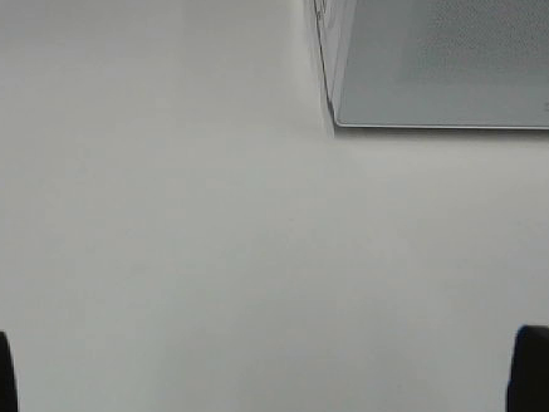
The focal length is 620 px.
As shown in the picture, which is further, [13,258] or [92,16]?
[92,16]

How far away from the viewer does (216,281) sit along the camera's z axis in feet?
1.39

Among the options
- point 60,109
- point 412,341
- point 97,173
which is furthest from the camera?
point 60,109

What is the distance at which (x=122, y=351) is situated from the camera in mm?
386

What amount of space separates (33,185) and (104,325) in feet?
0.47

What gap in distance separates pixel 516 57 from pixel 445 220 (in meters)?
0.13

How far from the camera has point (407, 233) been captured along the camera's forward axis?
0.46 metres

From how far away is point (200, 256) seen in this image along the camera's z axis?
0.44 meters

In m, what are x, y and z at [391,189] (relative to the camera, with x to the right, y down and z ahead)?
(0.092, -0.013, 0.488)

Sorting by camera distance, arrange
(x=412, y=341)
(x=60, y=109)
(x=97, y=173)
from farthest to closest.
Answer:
(x=60, y=109) → (x=97, y=173) → (x=412, y=341)

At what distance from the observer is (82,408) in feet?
1.18

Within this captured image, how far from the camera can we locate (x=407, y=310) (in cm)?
41.6

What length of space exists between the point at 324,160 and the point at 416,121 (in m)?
0.08

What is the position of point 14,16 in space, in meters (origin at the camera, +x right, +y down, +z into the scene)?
(-0.259, -0.188, 0.619)

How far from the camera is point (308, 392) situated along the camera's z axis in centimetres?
37.5

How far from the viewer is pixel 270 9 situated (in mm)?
650

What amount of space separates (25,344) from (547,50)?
413 mm

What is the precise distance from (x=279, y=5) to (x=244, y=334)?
390 millimetres

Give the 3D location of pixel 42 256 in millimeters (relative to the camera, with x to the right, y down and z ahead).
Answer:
(-162, 35, 430)

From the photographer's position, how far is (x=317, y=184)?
1.604ft

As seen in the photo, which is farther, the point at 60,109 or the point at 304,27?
the point at 304,27

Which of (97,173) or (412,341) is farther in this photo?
(97,173)

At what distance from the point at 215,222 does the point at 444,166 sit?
193mm
